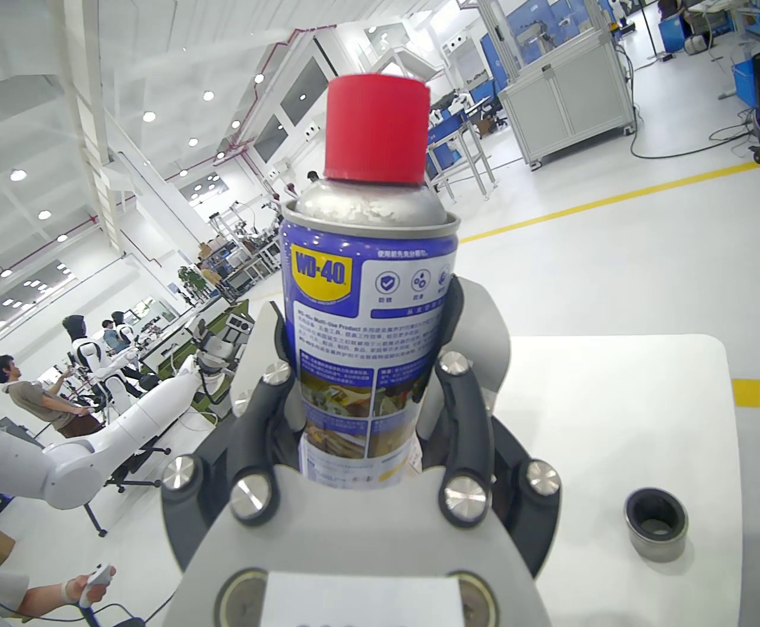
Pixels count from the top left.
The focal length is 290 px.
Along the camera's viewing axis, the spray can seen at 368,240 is 78 mm out.
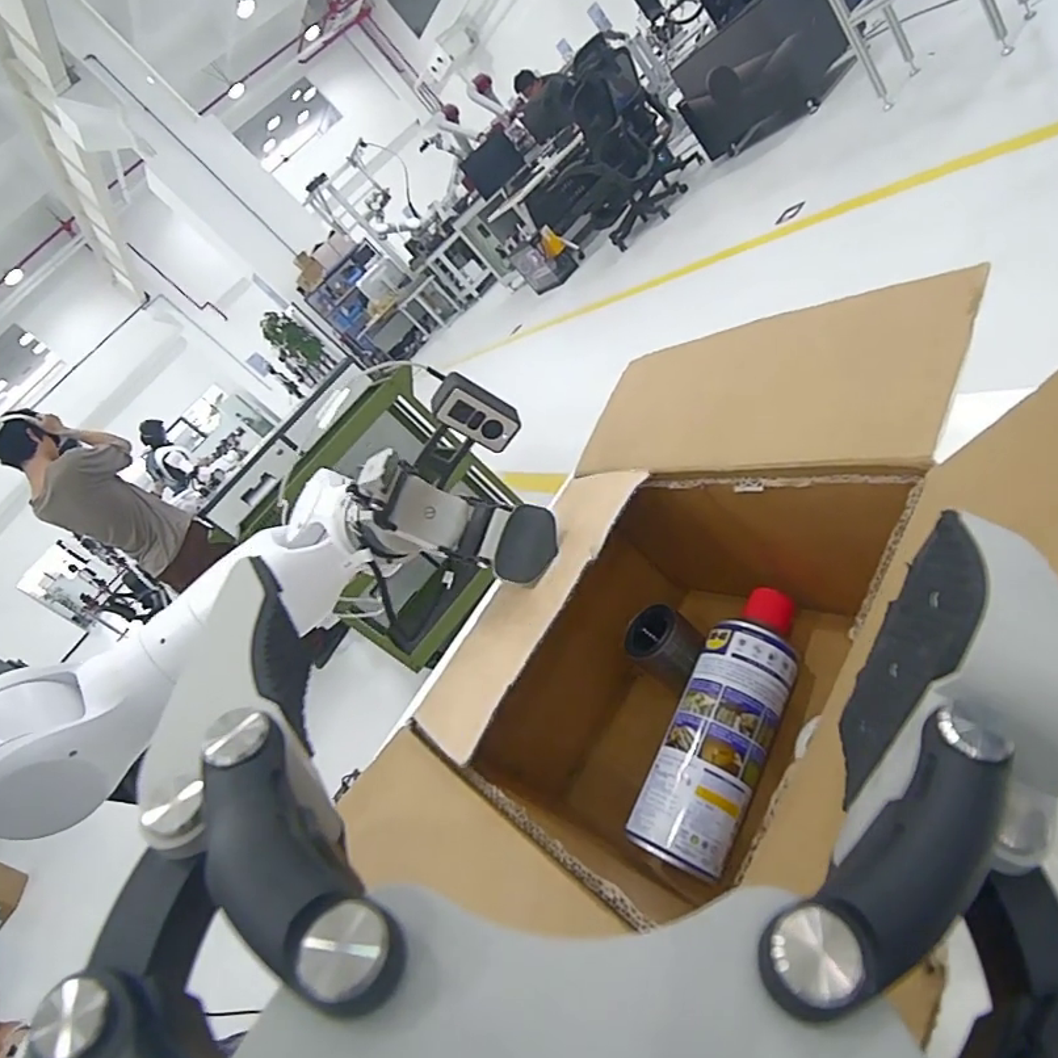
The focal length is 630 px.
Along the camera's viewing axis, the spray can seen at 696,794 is 380 mm out.
